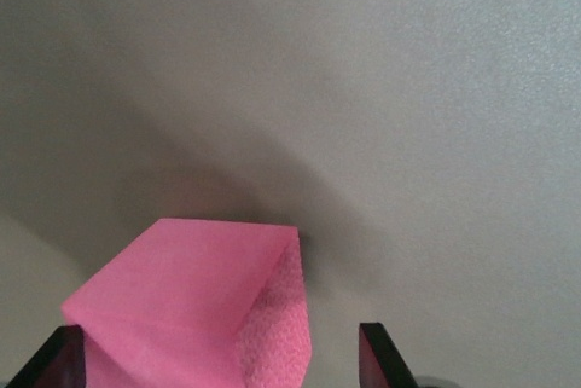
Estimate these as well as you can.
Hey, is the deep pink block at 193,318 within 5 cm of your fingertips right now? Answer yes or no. Yes.
